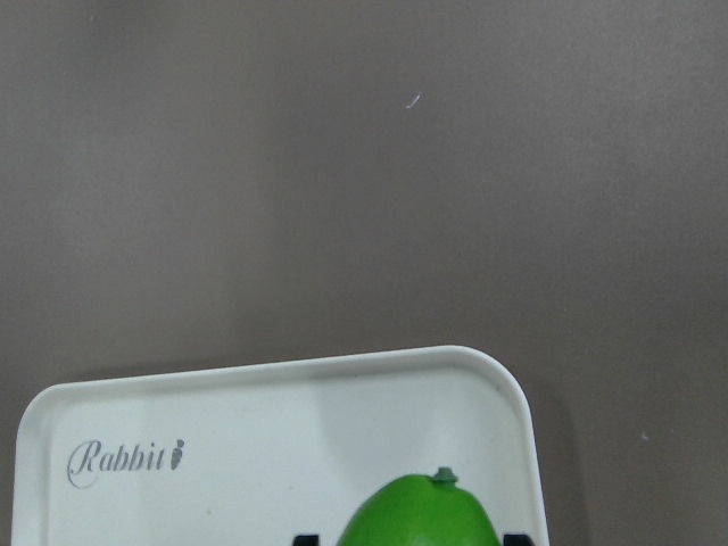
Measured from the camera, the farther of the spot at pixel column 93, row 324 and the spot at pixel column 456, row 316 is the spot at pixel column 93, row 324.
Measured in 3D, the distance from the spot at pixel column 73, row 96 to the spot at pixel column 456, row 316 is 12.6 inches.
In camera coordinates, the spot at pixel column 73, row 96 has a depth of 15.0 inches.
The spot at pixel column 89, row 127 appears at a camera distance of 14.5 inches.
